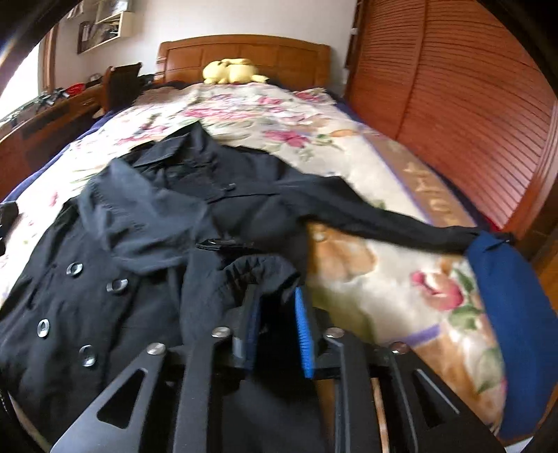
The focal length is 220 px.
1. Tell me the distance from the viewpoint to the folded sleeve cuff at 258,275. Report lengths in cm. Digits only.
13.8
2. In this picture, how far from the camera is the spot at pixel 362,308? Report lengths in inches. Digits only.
9.0
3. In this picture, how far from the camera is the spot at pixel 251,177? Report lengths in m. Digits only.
0.389
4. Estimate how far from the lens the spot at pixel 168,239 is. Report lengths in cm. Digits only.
24.2
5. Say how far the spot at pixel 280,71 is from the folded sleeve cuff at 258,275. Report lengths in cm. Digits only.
174.4
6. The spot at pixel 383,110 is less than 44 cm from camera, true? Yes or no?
no
